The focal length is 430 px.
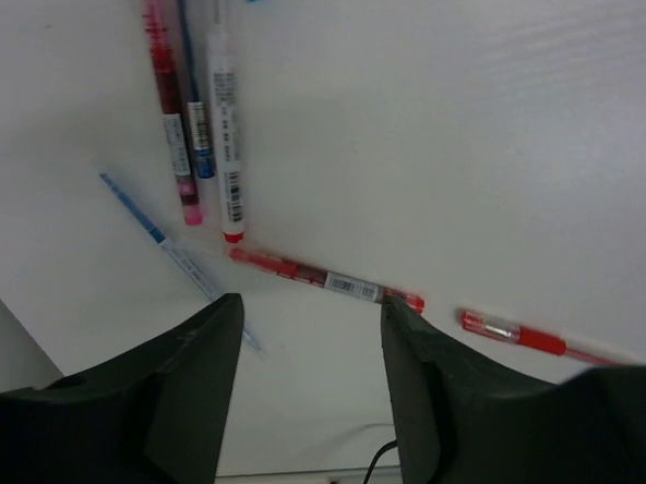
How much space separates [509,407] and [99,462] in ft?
0.186

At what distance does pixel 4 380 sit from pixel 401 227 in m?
0.355

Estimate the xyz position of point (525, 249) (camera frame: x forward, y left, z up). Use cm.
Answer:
(22.2, -10.6, -0.4)

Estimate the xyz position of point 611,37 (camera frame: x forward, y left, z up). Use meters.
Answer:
(0.169, -0.115, 0.081)

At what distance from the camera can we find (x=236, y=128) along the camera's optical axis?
19.7cm

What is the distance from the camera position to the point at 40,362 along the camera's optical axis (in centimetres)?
38.2

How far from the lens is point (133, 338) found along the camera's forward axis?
0.283 m

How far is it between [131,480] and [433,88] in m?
0.176

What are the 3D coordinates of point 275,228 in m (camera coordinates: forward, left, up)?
(0.229, 0.025, 0.007)

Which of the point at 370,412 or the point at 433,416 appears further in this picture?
the point at 370,412

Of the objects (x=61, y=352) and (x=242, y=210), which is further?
(x=61, y=352)

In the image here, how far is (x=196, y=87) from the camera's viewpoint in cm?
19.1

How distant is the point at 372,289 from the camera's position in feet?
0.783

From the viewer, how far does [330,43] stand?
7.08 inches

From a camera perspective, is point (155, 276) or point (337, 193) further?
point (155, 276)

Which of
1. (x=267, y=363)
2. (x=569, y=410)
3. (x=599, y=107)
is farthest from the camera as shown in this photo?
(x=267, y=363)

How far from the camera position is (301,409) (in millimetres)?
306

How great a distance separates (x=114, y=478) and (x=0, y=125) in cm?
21.5

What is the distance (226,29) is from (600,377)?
0.187 metres

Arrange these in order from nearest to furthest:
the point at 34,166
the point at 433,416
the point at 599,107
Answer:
the point at 433,416
the point at 599,107
the point at 34,166

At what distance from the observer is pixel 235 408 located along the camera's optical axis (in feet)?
1.024

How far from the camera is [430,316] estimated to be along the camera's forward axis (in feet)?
0.824

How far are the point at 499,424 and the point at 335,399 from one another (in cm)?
26.2
